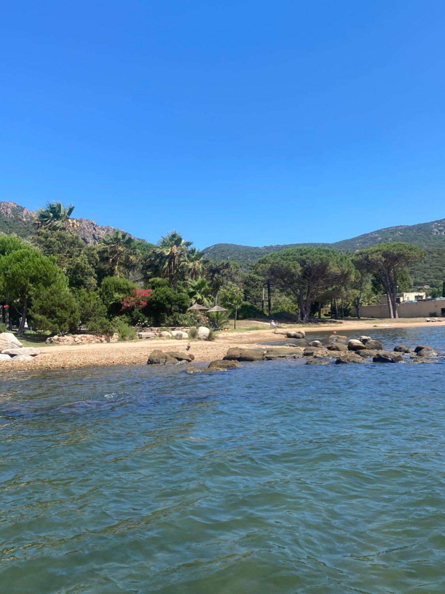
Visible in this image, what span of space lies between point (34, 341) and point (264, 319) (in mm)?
31000

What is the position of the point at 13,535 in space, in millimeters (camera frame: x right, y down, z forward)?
(-2358, 2686, 4793)

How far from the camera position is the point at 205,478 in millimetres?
6285

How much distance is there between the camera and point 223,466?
6.71 meters

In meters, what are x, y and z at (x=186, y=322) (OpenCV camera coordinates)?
(-3.14, 2.19, 36.75)

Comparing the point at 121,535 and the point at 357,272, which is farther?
the point at 357,272

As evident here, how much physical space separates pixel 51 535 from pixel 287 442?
4379 mm

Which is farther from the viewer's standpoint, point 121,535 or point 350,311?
point 350,311

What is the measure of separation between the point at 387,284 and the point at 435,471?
2266 inches

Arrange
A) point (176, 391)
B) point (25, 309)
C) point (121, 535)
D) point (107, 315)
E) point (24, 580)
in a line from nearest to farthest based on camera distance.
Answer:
1. point (24, 580)
2. point (121, 535)
3. point (176, 391)
4. point (25, 309)
5. point (107, 315)

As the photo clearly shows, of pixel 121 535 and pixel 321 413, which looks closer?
pixel 121 535

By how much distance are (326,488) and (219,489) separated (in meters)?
1.49

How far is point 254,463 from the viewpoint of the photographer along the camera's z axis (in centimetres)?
684

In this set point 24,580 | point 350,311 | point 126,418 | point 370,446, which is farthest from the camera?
point 350,311

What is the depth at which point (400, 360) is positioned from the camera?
19.6 meters

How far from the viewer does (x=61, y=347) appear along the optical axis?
79.8ft

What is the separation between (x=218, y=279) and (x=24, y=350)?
3466 cm

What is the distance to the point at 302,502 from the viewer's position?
17.9 feet

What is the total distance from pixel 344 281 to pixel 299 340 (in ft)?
70.2

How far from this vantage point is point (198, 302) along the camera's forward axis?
132 feet

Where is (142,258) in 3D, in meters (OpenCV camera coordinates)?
(-10.08, -4.79, 53.34)

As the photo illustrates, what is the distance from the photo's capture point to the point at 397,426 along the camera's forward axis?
28.7ft

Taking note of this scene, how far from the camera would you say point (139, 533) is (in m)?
4.76
